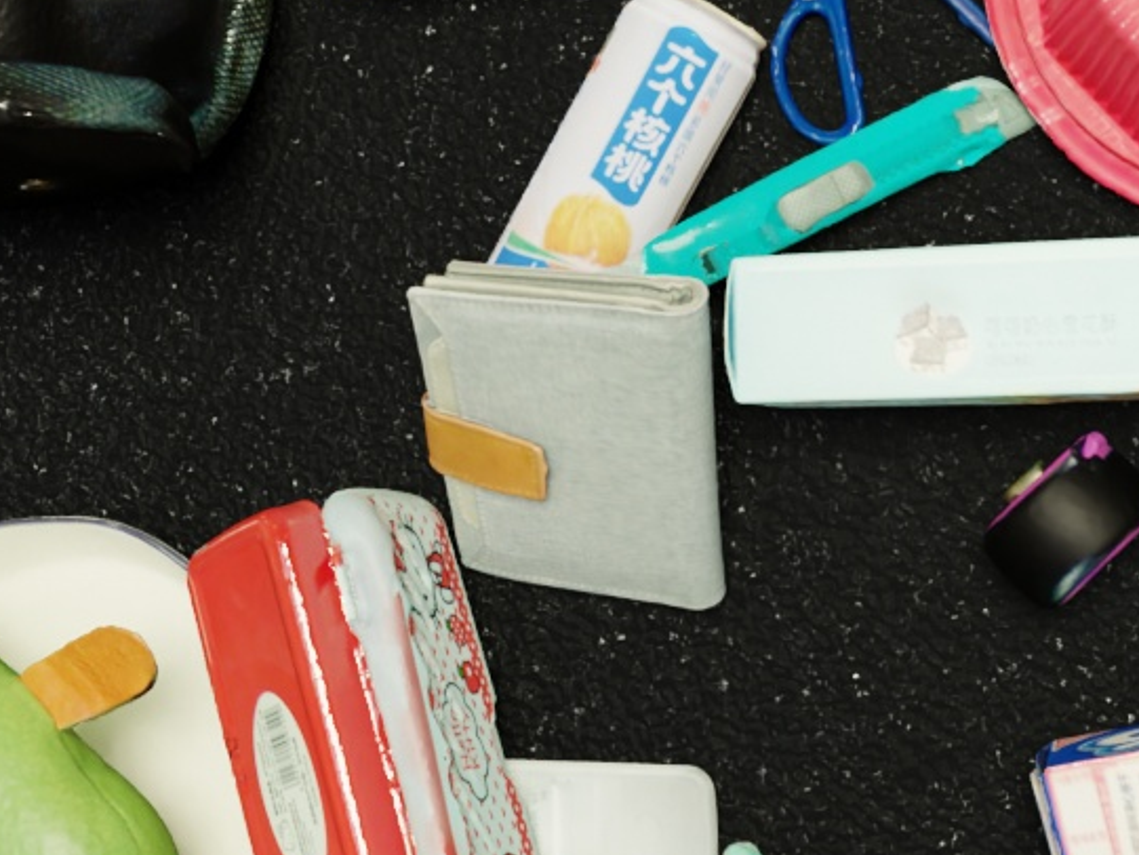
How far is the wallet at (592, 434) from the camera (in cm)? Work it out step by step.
Endpoints: (566, 271), (566, 590)
Actual size ≈ 11.1 cm
Size in pixels = 590 − 271 = 319 px
Focal length ≈ 1930 px
Distance from the camera = focal length × actual size / size in pixels = 1930 × 11.1 / 319 = 67.2 cm
